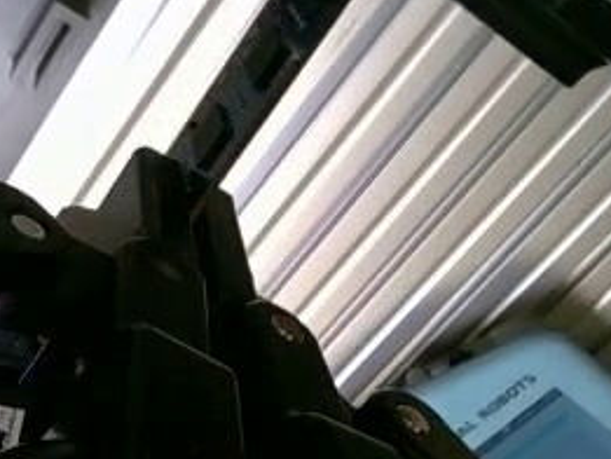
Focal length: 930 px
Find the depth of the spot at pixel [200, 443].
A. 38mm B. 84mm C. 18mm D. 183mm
B. 84mm
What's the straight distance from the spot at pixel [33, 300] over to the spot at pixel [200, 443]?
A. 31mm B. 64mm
A. 31mm
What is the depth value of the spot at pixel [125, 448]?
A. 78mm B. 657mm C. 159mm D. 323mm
A. 78mm
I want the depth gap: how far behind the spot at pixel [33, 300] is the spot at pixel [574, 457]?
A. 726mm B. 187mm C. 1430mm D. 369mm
D. 369mm
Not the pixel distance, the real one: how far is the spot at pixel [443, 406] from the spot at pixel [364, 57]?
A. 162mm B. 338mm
A. 162mm
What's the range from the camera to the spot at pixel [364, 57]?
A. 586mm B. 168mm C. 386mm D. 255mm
C. 386mm
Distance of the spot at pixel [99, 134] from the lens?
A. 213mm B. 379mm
B. 379mm
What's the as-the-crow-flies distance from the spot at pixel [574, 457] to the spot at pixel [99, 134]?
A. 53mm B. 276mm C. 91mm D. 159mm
B. 276mm
